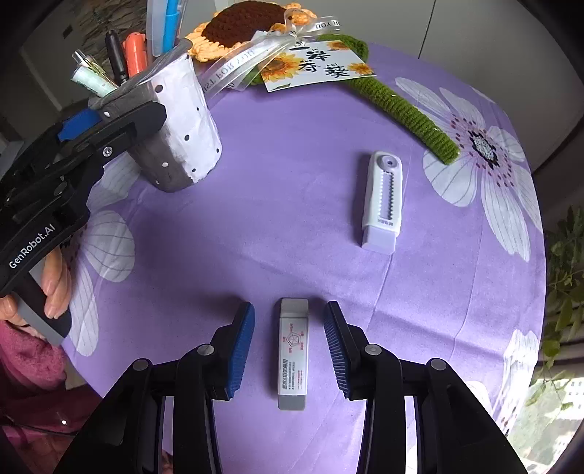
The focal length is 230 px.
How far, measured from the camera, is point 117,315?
4.95 inches

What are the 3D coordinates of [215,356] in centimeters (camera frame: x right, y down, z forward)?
(-2.7, 3.9, 7.2)

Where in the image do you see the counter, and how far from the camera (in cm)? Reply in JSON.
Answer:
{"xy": [292, 204], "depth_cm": 14.6}

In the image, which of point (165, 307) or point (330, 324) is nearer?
point (330, 324)

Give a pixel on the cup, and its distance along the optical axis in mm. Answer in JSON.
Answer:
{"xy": [179, 135], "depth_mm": 110}

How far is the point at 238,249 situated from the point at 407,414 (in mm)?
156

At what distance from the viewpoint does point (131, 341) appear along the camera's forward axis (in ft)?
0.394

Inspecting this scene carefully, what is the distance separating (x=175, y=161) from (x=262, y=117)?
0.310ft

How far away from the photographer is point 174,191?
0.154 meters

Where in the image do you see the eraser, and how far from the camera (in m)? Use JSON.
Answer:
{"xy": [292, 351], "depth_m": 0.112}

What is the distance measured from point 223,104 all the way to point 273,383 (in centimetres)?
24.2

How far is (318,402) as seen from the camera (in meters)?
0.107

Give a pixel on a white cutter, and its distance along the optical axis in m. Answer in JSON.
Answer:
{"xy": [381, 202], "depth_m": 0.130}

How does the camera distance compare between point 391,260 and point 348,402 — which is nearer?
point 348,402

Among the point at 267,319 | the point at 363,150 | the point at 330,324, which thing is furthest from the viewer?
the point at 363,150

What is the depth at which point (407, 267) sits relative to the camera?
13.0 cm

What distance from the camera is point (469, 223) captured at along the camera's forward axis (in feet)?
0.456

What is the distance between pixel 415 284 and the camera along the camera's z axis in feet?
0.415

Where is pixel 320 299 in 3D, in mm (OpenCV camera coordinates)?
(18, 29, 127)

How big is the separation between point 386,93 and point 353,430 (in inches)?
10.41

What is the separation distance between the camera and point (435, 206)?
5.67 inches
